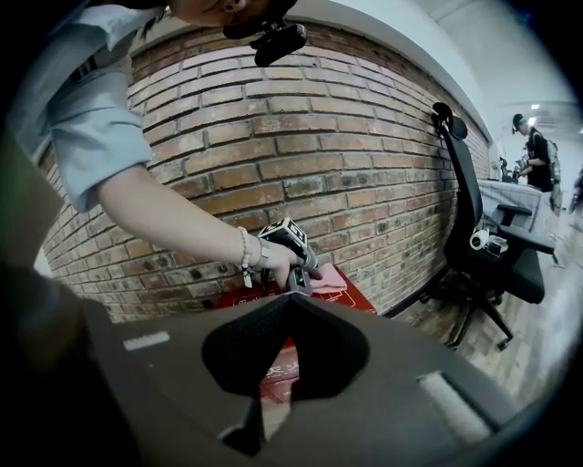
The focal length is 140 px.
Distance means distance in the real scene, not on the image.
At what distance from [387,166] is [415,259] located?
534 millimetres

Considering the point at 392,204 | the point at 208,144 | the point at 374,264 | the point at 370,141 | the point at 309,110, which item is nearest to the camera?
the point at 208,144

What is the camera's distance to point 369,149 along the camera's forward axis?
14.98 inches

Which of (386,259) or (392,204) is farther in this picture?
(386,259)

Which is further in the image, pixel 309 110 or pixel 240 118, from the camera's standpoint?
pixel 309 110

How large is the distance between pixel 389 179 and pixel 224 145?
0.542 meters

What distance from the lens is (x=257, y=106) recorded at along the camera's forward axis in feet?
0.937

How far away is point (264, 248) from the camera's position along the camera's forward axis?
0.216 m

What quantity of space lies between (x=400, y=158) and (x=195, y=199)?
0.706 metres

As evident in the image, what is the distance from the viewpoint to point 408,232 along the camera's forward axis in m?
0.514

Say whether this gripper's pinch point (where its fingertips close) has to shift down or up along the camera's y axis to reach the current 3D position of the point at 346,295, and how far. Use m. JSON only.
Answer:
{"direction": "down", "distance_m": 0.109}

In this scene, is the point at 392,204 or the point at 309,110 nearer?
the point at 309,110

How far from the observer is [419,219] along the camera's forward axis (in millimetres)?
516

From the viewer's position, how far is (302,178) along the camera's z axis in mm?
361

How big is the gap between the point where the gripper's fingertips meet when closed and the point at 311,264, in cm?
17.5

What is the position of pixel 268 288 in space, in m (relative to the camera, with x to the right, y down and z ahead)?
(-0.068, 0.168, 0.369)

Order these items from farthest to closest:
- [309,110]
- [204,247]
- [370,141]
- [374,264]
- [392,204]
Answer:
1. [374,264]
2. [392,204]
3. [370,141]
4. [309,110]
5. [204,247]

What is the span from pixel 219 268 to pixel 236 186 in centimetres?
24.0

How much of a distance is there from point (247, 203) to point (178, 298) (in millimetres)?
410

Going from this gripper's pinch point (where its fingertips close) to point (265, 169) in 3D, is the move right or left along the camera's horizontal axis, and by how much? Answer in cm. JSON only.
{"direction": "left", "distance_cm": 6.2}

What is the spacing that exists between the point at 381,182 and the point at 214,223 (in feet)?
1.671

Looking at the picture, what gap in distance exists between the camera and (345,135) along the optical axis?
35.4 cm

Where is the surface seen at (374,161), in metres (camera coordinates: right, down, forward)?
(0.277, -0.228, 0.395)

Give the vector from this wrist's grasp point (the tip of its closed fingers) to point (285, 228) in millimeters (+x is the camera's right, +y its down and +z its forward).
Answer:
(-6, -55, 152)

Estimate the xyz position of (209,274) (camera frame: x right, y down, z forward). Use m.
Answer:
(-0.251, 0.134, 0.367)

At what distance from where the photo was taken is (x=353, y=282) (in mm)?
501

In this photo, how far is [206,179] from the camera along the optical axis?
306 millimetres
